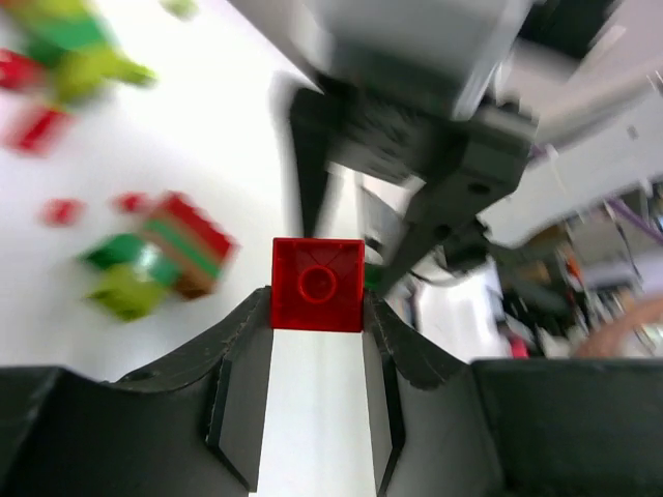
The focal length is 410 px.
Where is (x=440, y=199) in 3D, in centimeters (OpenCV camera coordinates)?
(3.9, -1.8, 15.1)

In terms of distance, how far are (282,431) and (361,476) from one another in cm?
11.7

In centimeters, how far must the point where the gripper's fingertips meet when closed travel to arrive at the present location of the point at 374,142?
6.6

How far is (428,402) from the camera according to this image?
5.0 centimetres

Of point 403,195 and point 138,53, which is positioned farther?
point 403,195

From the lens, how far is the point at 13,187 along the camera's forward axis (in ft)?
0.763

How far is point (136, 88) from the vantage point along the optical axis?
1.056ft

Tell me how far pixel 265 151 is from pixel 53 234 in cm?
23.5

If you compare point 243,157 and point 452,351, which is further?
point 452,351

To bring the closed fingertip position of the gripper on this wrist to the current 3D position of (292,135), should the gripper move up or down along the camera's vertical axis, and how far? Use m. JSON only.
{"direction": "up", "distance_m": 0.059}

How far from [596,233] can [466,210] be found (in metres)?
3.213

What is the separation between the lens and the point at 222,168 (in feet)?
1.226

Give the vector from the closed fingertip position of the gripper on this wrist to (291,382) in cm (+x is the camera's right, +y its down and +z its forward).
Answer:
(-3.2, 10.1, 21.2)

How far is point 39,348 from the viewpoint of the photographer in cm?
21.9

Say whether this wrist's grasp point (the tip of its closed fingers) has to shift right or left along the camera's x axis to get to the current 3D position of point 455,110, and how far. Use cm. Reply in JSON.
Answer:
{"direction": "right", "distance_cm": 4.3}

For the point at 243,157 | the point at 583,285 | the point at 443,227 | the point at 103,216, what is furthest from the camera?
the point at 583,285

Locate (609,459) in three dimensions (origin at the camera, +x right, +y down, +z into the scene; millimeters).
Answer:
(20, 15, 29)

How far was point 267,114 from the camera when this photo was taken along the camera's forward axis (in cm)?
45.7

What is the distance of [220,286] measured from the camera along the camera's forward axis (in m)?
0.331

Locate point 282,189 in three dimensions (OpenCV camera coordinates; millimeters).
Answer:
(-57, -63, 437)

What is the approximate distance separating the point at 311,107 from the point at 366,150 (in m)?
0.044

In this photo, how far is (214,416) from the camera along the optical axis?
3.15 inches

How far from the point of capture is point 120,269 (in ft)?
0.776

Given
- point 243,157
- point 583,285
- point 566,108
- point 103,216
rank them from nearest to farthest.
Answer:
point 103,216 < point 243,157 < point 566,108 < point 583,285

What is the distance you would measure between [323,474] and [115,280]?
250 millimetres

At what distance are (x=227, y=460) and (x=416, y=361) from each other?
0.153 feet

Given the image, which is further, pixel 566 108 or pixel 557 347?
pixel 557 347
